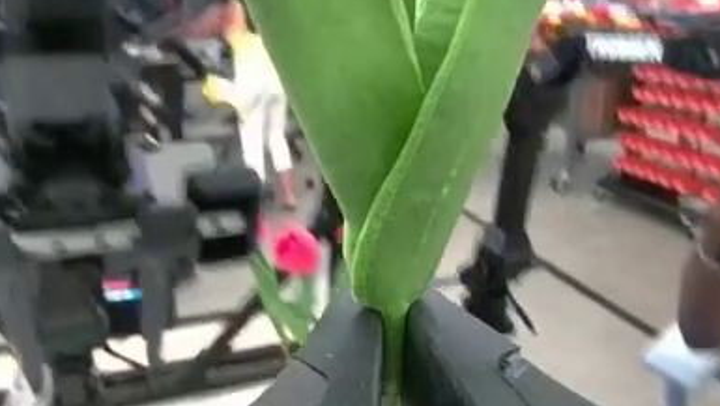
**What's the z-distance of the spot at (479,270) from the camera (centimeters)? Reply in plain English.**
92.8cm.

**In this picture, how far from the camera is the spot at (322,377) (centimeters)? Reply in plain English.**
It's 6.9cm away.

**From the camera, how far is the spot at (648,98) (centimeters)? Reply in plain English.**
It's roughly 392.3cm from the lens.

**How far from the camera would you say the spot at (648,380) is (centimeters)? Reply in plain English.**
Roughly 230.1cm.

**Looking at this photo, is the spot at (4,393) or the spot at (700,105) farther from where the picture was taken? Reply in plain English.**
The spot at (700,105), it's more distant.

